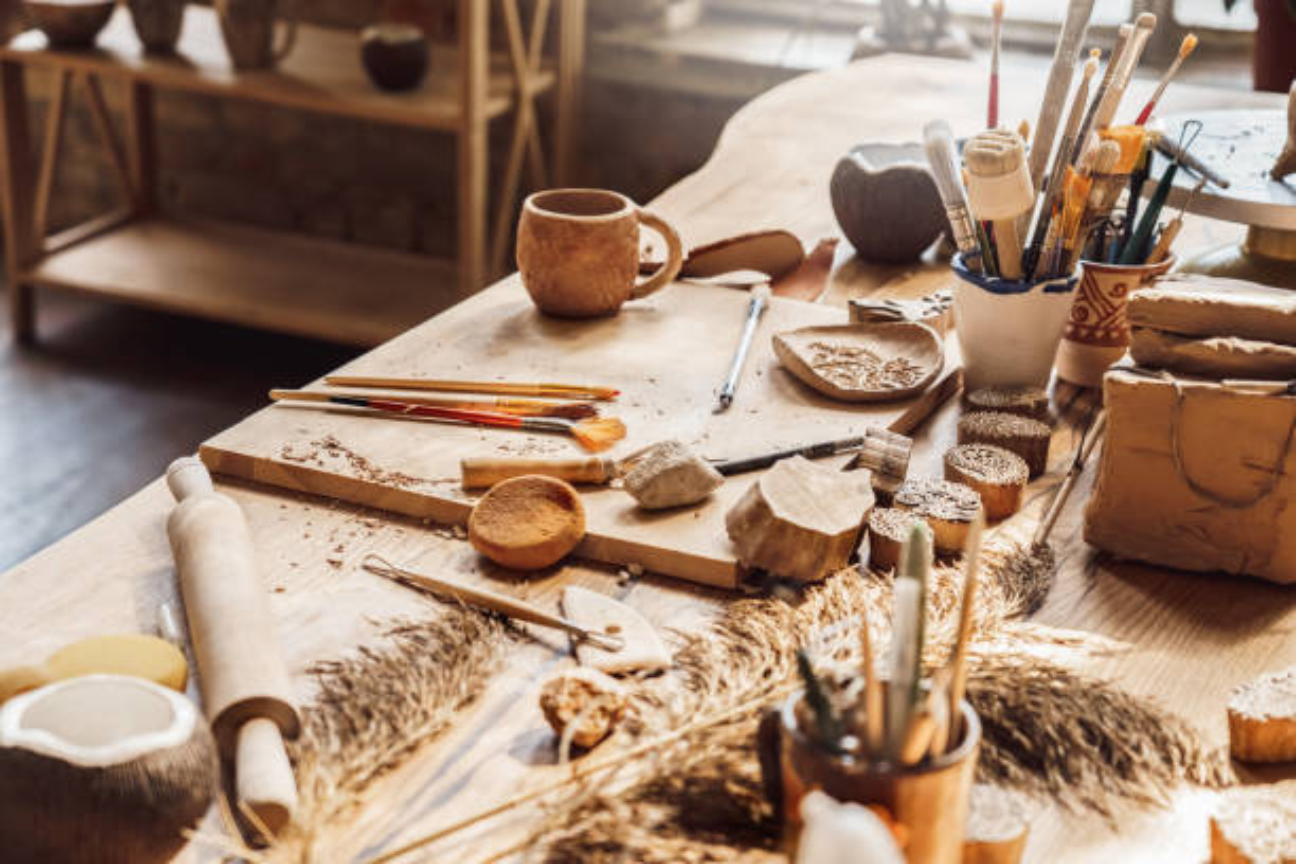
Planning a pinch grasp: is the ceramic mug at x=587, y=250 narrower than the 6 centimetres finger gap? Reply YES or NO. NO
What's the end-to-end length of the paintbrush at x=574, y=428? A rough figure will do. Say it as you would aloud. Twenty-two centimetres
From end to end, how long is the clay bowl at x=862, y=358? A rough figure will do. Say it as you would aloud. Thirteen centimetres
